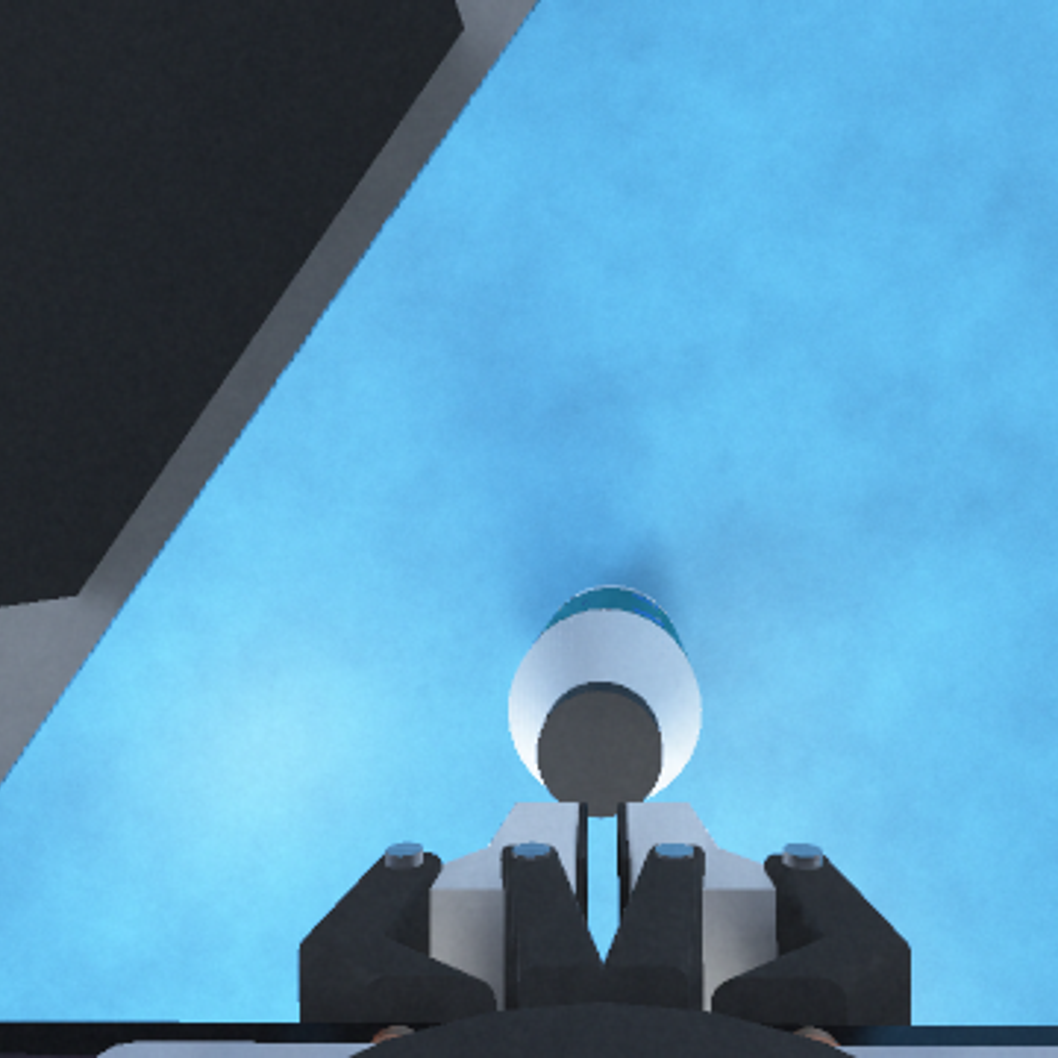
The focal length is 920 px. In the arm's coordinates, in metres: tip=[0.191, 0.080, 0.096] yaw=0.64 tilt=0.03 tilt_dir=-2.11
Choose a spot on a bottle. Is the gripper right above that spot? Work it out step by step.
Bottle: at (606, 721)
Where the gripper would land: (611, 747)
Offset right in the picture ≈ -0.001 m
Offset up in the picture ≈ 0.006 m
Picture right, in the arm's axes = (cos(yaw), sin(yaw)) = (cos(0.64), sin(0.64)) = (0.802, 0.597)
Picture up, in the arm's axes = (-sin(yaw), cos(yaw)) = (-0.597, 0.802)
Move = offset right × picture right + offset up × picture up = -0.001 × (0.802, 0.597) + 0.006 × (-0.597, 0.802) = (-0.004, 0.004) m
Goal = tip + move = (0.191, 0.080) + (-0.004, 0.004) = (0.187, 0.084) m
Distance to move = √((-0.004)² + 0.004²) = 0.006 m
Lined up (within 0.02 m)? 0.006 < 0.02, so yes
